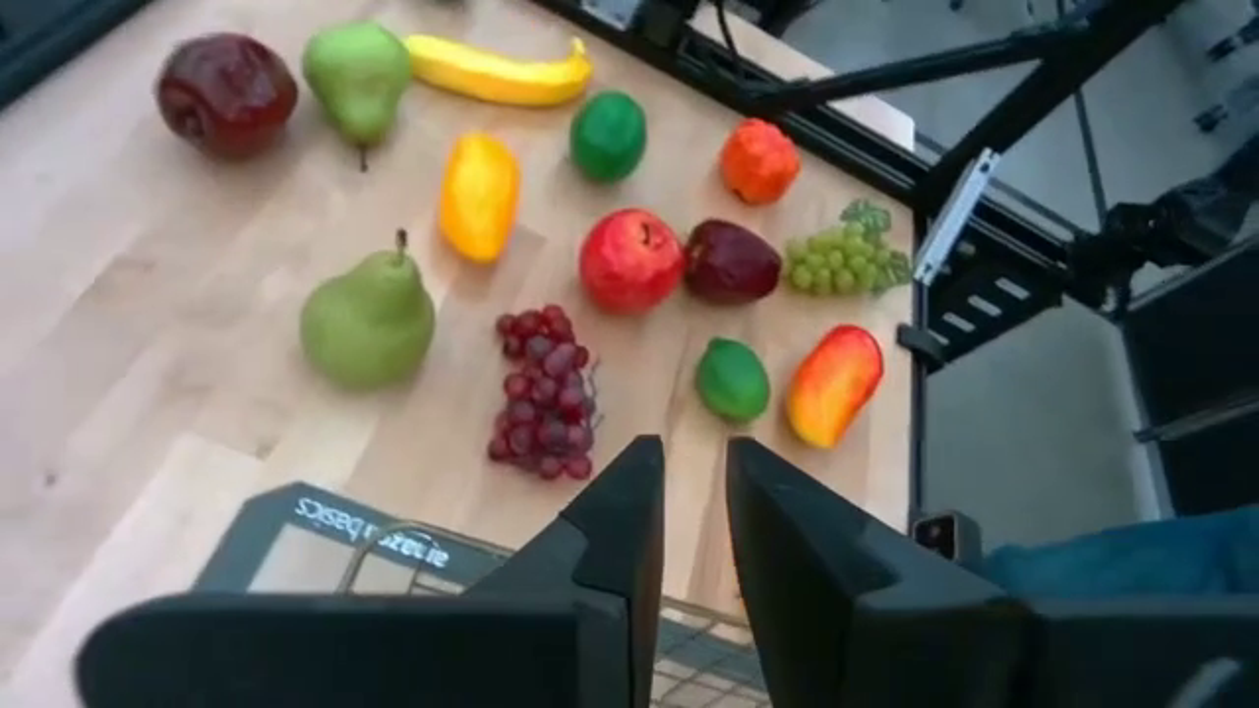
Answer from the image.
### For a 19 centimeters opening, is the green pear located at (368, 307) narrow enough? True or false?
true

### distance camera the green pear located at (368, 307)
365 millimeters

